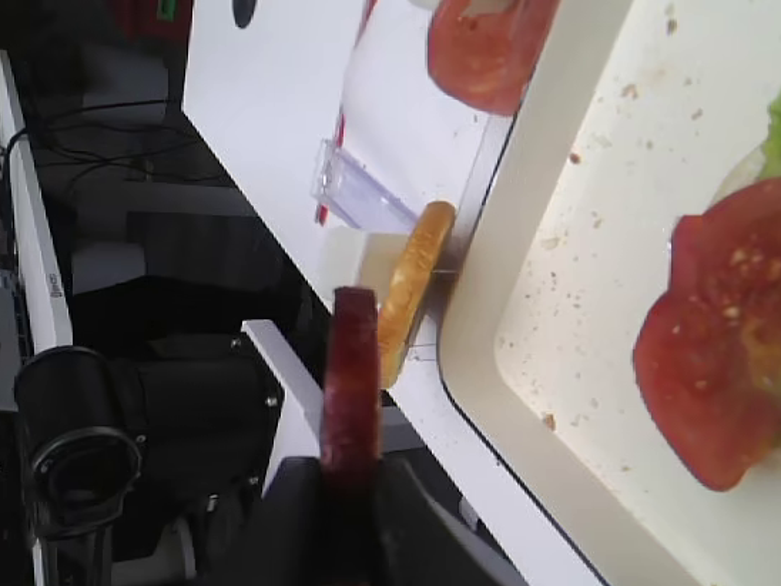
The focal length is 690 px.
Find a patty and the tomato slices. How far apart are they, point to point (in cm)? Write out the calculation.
Patty: at (354, 414), depth ≈ 11.0 cm
Tomato slices: at (721, 358), depth ≈ 18.6 cm
Gap across the image ≈ 9.8 cm
Depth gap = 18.6 - 11.0 = 7.6 cm
Straight-line distance = √(gap across the image² + depth gap²) = √(9.8² + 7.6²) = 12.4 cm
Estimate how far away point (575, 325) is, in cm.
26.8
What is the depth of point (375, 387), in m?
0.113
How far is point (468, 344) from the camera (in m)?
0.306
